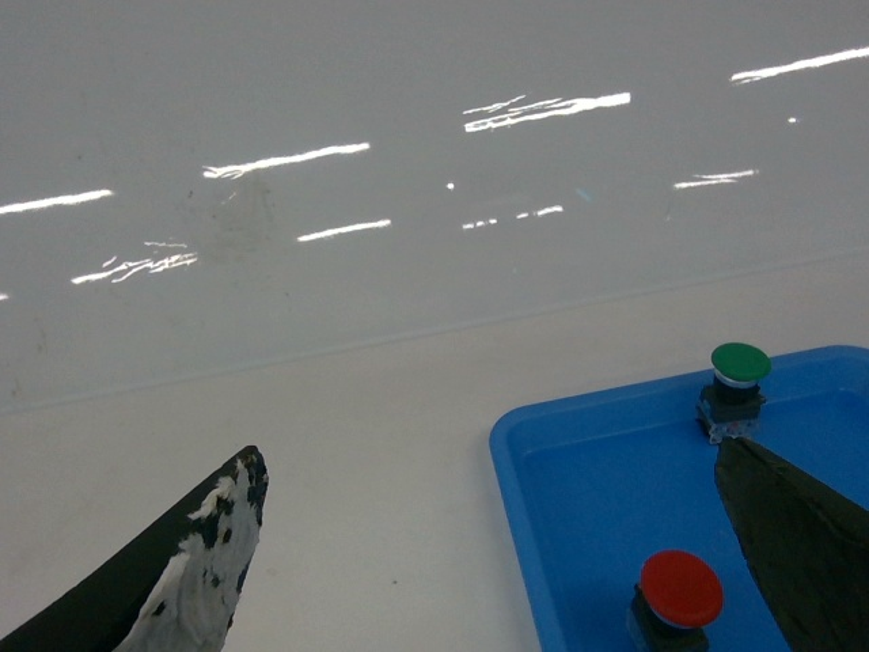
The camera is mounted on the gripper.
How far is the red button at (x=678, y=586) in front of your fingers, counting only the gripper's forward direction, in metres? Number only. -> 0.094
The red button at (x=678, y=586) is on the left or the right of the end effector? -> right
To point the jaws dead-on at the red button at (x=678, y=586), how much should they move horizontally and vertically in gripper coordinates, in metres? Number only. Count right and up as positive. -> (0.106, -0.173)
